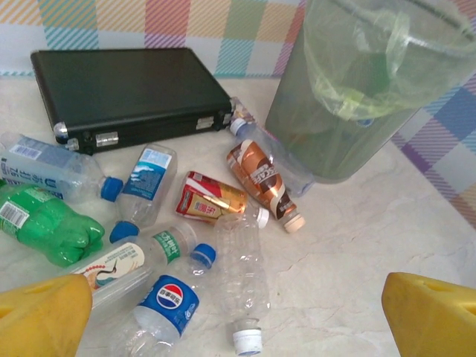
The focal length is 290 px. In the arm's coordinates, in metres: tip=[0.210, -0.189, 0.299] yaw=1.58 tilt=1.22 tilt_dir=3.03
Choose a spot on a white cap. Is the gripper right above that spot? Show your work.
White cap: pixel (248, 342)
Where the gripper would land: below the image
Error right in the image ~ 0.085 m
Error up in the image ~ 0.044 m
Image right, in the arm's axes = (cos(yaw), sin(yaw)) = (cos(1.58), sin(1.58)) = (-0.009, 1.000)
Image up, in the arm's axes = (-sin(yaw), cos(yaw)) = (-1.000, -0.009)
Move = error right * image right + error up * image up = 0.085 * (-0.009, 1.000) + 0.044 * (-1.000, -0.009) = (-0.045, 0.085) m
Target = tip + move = (0.210, -0.189) + (-0.045, 0.085) = (0.165, -0.104) m
Length of the move = sqrt((-0.045)**2 + 0.085**2) = 0.096 m
Lined up (within 0.02 m)? 0.096 >= 0.02, so no
